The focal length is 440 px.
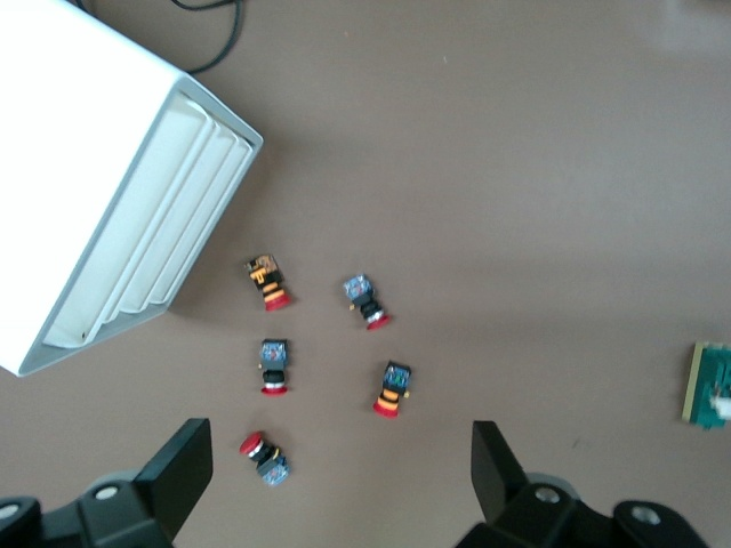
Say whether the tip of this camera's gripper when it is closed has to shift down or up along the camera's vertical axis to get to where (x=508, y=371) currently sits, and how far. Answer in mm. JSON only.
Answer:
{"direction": "down", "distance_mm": 77}

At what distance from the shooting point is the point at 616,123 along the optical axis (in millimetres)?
620

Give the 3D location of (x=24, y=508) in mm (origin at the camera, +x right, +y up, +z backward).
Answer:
(-78, -52, -100)

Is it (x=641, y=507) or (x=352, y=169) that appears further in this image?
(x=352, y=169)

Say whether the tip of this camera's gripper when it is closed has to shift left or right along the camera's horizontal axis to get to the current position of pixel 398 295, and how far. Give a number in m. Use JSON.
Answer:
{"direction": "right", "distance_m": 0.052}

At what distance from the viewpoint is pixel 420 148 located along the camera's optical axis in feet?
2.032

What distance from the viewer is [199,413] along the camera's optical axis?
0.664 meters

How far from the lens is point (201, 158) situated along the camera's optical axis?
1.556ft

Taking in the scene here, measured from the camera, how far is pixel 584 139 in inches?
24.49

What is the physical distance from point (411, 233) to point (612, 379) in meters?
0.380

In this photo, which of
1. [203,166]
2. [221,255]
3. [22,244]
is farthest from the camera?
[221,255]

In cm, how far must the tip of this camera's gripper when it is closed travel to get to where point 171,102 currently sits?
31.7

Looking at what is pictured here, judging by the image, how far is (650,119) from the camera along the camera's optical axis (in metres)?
0.620

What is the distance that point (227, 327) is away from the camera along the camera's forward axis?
0.648 m

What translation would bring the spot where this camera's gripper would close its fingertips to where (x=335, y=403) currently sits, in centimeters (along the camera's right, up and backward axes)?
(-4.1, -12.5, -50.1)

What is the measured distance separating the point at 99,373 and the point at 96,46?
0.496m

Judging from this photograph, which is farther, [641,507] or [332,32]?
[332,32]

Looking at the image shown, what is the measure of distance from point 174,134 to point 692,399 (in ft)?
2.533

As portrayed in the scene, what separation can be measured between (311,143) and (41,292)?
1.245 feet

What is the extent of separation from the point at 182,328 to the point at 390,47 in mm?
495

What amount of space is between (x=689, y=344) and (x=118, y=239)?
30.25 inches

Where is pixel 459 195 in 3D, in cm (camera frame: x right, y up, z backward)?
(12.9, 11.8, -62.9)

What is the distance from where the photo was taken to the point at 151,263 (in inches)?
20.43

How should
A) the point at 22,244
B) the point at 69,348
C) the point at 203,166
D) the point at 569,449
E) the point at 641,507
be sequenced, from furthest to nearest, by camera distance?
the point at 569,449 → the point at 203,166 → the point at 69,348 → the point at 22,244 → the point at 641,507

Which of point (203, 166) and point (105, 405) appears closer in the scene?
point (203, 166)

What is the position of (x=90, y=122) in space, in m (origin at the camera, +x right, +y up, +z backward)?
(-0.211, 0.118, -0.332)

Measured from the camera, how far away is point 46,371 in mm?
652
